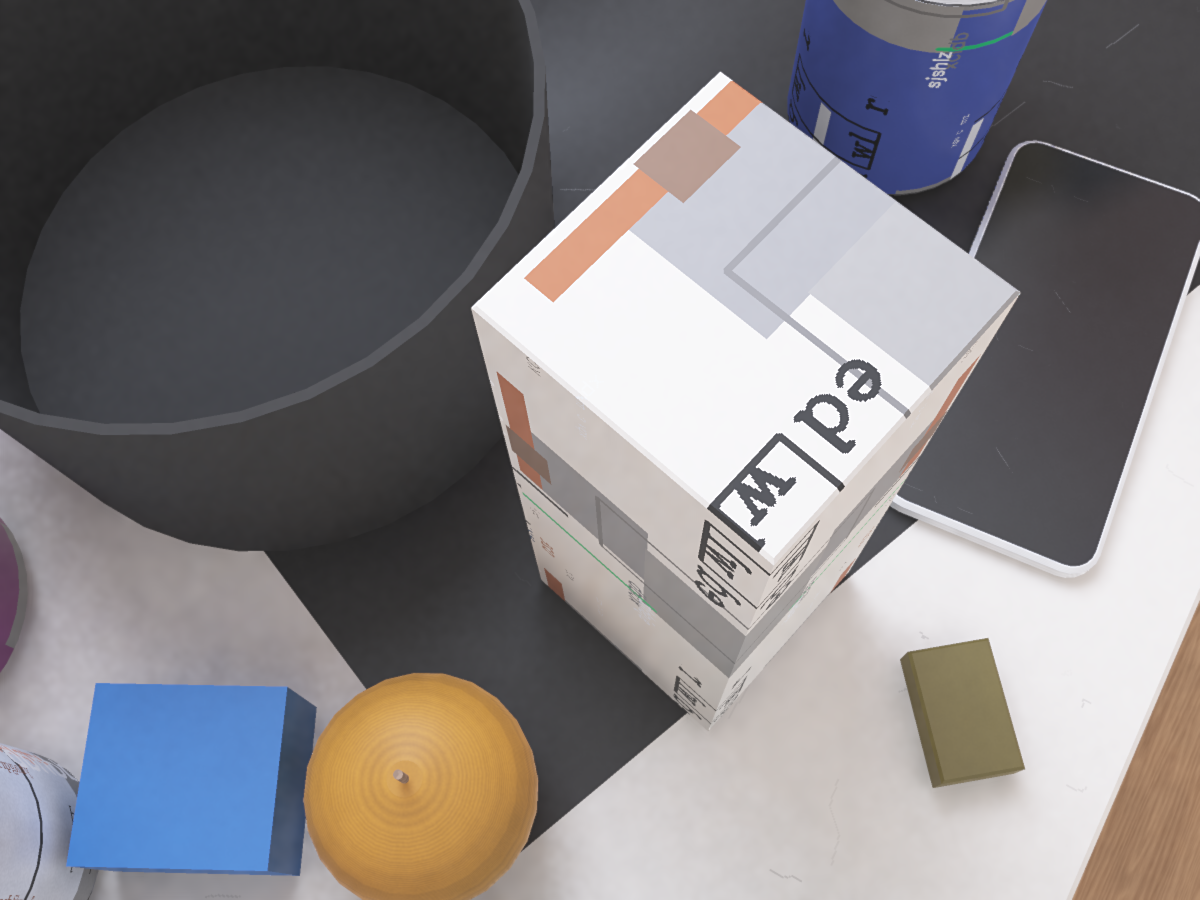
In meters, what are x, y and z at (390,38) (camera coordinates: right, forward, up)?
(-0.076, 0.461, 0.149)

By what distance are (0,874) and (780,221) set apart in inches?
10.10

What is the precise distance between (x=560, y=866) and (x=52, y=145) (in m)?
0.304

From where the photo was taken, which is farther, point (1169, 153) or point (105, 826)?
point (1169, 153)

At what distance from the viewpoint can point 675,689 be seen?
385 mm

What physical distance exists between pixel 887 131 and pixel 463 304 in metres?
0.175

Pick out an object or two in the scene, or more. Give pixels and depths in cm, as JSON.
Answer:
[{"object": "box", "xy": [724, 386], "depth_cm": 22.6}]

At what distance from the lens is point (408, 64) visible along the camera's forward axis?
47.0 centimetres

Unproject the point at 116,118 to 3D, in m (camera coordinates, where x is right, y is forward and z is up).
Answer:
(-0.179, 0.472, 0.123)

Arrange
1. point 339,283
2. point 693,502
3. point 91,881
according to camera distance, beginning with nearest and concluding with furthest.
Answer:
point 693,502
point 91,881
point 339,283

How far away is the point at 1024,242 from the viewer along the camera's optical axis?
17.65 inches

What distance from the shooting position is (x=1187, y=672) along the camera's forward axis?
1126mm

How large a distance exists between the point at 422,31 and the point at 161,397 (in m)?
0.156

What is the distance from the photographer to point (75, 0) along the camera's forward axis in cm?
42.3

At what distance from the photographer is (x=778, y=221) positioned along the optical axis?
23.7 cm

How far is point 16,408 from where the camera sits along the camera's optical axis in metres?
0.318

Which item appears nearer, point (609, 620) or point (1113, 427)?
point (609, 620)

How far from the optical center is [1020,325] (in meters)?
0.437
